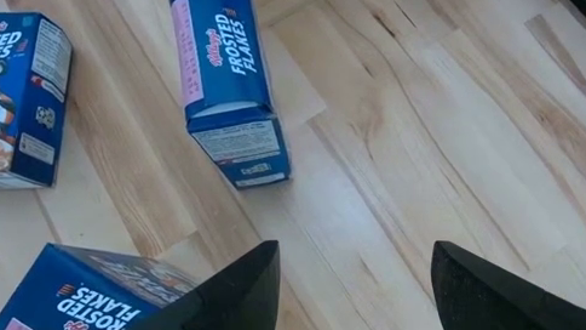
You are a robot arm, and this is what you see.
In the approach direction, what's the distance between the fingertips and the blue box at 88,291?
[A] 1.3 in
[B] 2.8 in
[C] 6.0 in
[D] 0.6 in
[A]
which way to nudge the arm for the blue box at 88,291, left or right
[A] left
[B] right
[A]
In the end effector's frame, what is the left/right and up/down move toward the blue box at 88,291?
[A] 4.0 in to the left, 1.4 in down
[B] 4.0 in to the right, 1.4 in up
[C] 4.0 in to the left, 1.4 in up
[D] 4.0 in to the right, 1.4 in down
[A]
